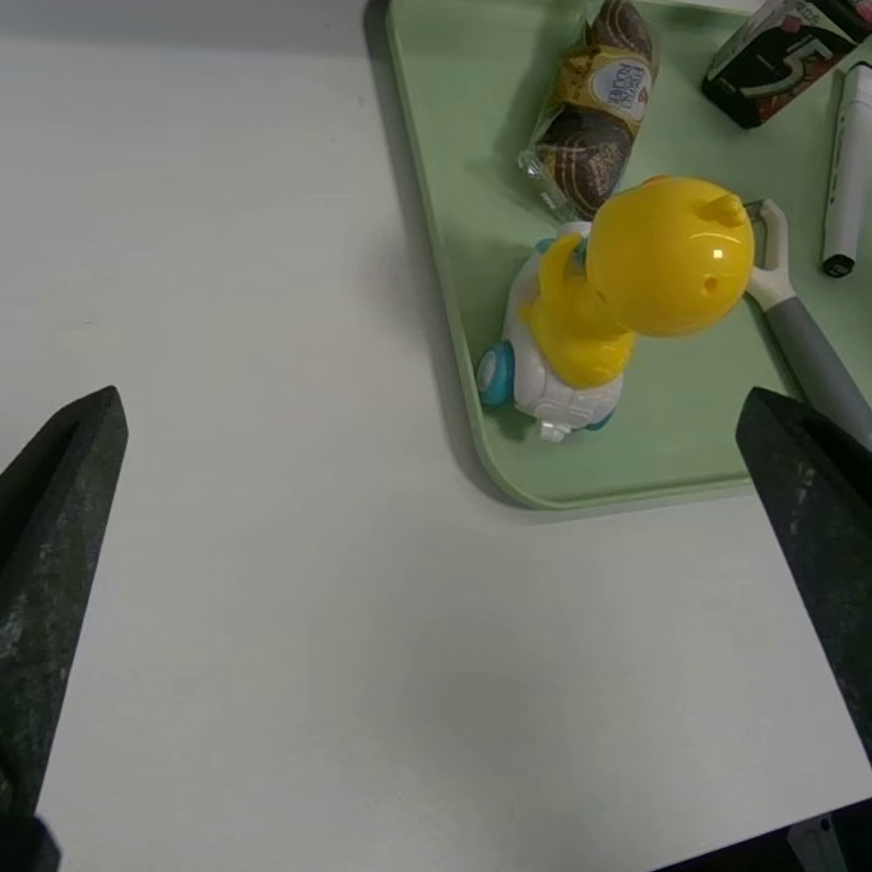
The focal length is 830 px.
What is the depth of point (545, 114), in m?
0.387
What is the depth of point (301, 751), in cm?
28.7
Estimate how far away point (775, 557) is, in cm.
37.8
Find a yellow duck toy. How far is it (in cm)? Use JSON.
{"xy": [640, 273], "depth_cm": 26.4}
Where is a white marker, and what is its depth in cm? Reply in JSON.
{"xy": [856, 114], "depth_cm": 47.0}
